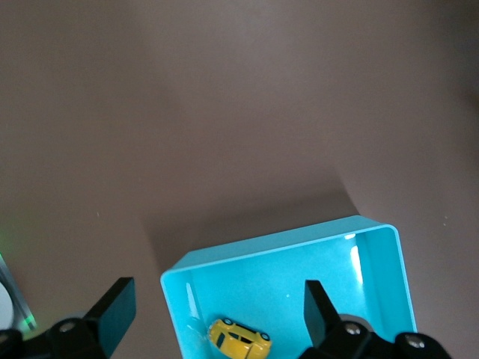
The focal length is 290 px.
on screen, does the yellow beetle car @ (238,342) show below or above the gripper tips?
below
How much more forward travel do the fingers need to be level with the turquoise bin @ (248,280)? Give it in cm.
about 30.8 cm
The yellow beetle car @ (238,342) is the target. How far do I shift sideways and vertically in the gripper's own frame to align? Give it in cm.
right 0.9 cm, then down 23.0 cm
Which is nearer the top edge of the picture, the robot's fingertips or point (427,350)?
the robot's fingertips
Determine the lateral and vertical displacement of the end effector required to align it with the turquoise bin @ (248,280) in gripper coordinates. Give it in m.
right 0.026 m, then down 0.146 m
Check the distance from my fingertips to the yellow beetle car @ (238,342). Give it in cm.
about 35.5 cm
